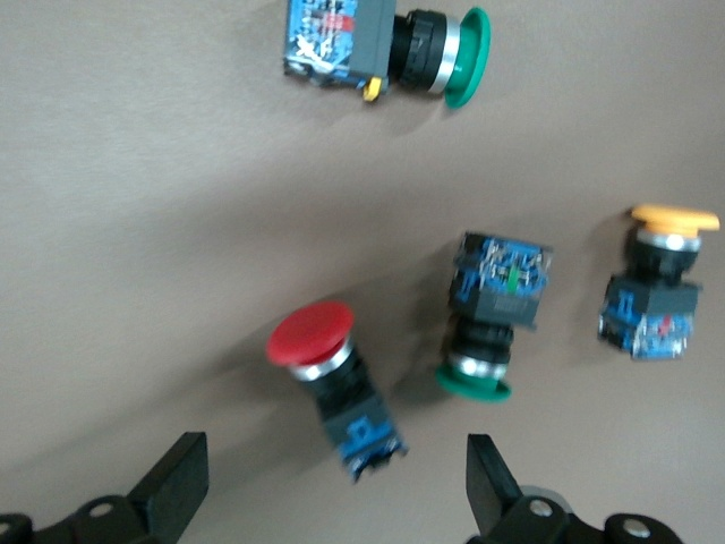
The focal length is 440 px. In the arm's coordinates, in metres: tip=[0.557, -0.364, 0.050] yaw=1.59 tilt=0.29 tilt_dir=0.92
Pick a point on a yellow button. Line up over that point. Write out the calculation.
Yellow button: at (663, 220)
Spot straight below the gripper: (326, 403)
Error right in the image ≈ 0.180 m
Error up in the image ≈ 0.069 m
Image right, in the arm's axes = (cos(yaw), sin(yaw)) = (cos(1.59), sin(1.59)) = (-0.019, 1.000)
Image up, in the arm's axes = (-sin(yaw), cos(yaw)) = (-1.000, -0.019)
Move = error right × image right + error up × image up = 0.180 × (-0.019, 1.000) + 0.069 × (-1.000, -0.019) = (-0.072, 0.179) m
Goal = tip + move = (0.557, -0.364) + (-0.072, 0.179) = (0.485, -0.185) m
Distance to move = √((-0.072)² + 0.179²) = 0.193 m
Already lined up (within 0.02 m)? 0.193 ≥ 0.02, so no
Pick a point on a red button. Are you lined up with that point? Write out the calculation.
Red button: at (313, 333)
Spot straight below the gripper: (326, 403)
Error right in the image ≈ -0.004 m
Error up in the image ≈ 0.033 m
Image right, in the arm's axes = (cos(yaw), sin(yaw)) = (cos(1.59), sin(1.59)) = (-0.019, 1.000)
Image up, in the arm's axes = (-sin(yaw), cos(yaw)) = (-1.000, -0.019)
Move = error right × image right + error up × image up = -0.004 × (-0.019, 1.000) + 0.033 × (-1.000, -0.019) = (-0.033, -0.005) m
Goal = tip + move = (0.557, -0.364) + (-0.033, -0.005) = (0.524, -0.369) m
Distance to move = √((-0.033)² + (-0.005)²) = 0.033 m
Lined up (within 0.02 m)? 0.033 ≥ 0.02, so no
